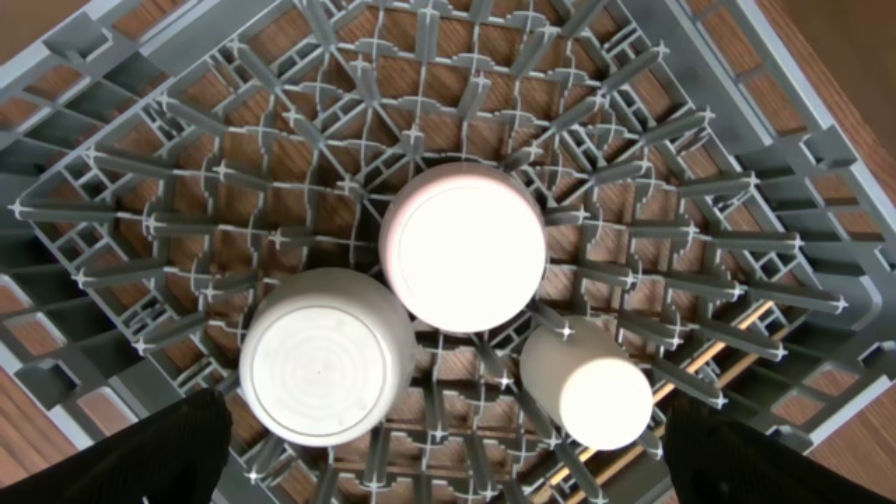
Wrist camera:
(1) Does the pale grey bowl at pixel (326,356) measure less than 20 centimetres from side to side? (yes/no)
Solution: yes
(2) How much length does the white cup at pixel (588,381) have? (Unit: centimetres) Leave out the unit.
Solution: 10
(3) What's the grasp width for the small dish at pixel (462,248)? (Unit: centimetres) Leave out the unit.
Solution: 10
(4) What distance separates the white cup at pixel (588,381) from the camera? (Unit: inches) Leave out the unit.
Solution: 11
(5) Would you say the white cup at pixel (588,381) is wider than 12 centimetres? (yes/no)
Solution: no
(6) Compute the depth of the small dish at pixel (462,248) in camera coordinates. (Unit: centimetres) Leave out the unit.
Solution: 28
